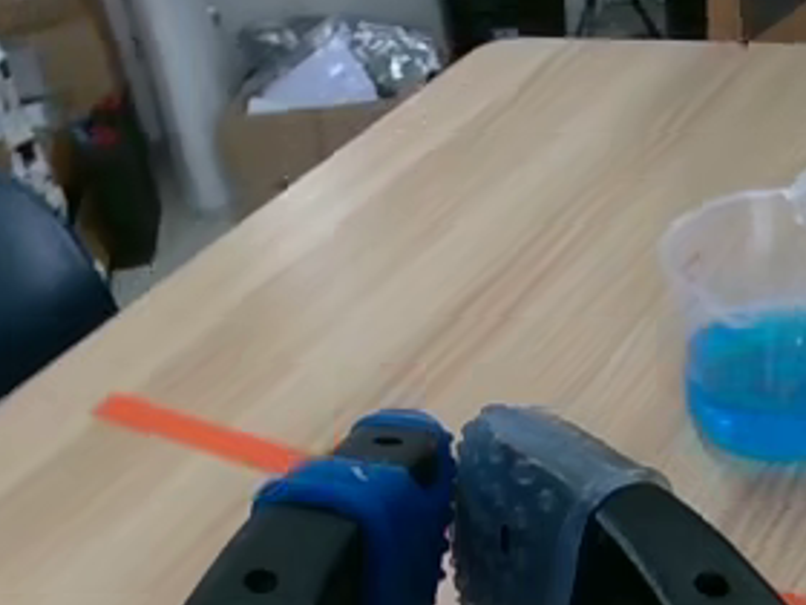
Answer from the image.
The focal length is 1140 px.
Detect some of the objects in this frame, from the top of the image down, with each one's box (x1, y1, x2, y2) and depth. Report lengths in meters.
clear plastic bag: [239, 17, 443, 98], 2.453 m
cardboard box: [219, 95, 406, 219], 2.478 m

